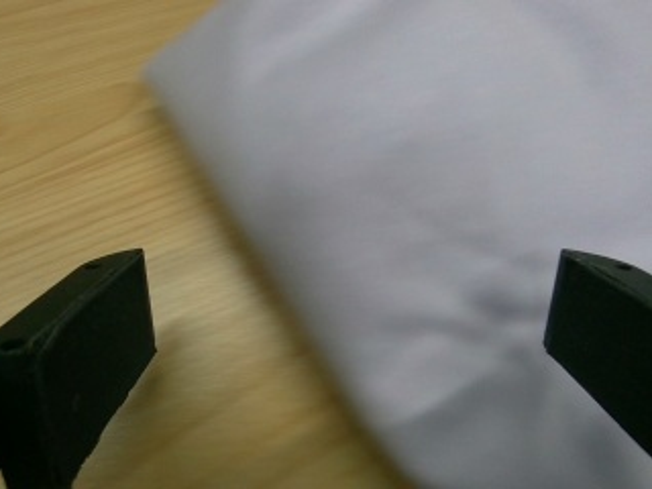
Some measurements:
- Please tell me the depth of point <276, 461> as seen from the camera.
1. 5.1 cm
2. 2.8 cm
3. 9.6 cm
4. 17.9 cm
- 3
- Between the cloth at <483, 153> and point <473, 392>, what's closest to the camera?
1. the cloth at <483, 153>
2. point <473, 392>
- 2
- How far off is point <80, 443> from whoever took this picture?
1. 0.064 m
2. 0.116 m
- 1
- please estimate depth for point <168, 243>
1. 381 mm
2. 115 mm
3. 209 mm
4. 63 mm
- 2
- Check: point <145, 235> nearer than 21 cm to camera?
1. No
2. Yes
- 2
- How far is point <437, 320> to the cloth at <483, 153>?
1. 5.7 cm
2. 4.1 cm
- 1
